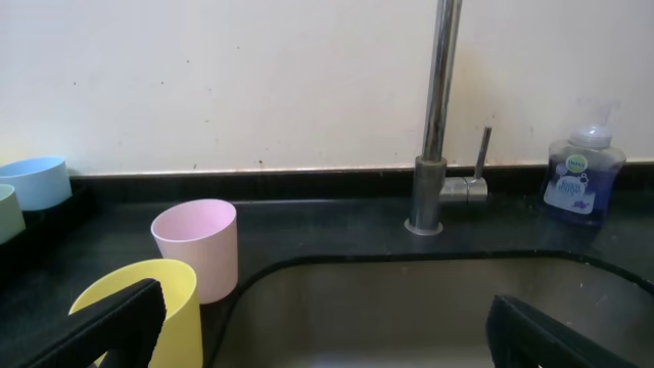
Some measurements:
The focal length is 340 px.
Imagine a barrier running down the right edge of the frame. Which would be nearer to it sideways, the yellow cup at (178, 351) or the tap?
the tap
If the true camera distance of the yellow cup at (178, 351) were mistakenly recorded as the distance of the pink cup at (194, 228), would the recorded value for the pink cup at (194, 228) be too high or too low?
too low
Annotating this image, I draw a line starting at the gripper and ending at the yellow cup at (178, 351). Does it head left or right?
left
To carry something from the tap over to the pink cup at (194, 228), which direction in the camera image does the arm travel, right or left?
left
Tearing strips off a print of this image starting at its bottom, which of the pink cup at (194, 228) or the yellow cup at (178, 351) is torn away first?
the yellow cup
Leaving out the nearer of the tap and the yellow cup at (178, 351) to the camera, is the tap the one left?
yes
